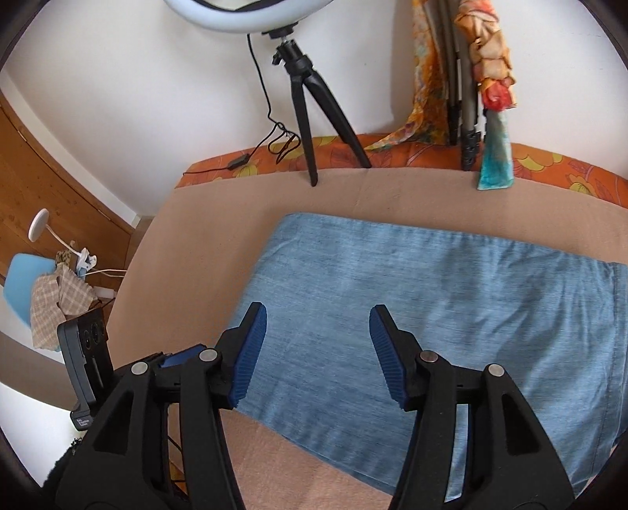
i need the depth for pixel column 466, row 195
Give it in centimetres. It's roughly 24.8 cm from the lens.
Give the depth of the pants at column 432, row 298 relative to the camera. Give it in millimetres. Roughly 205 mm.
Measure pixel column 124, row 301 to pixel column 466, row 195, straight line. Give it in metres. The distance is about 0.679 m.
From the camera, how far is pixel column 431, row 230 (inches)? 9.3 in, roughly.
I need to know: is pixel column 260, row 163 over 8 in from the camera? yep
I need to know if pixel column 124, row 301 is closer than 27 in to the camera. yep
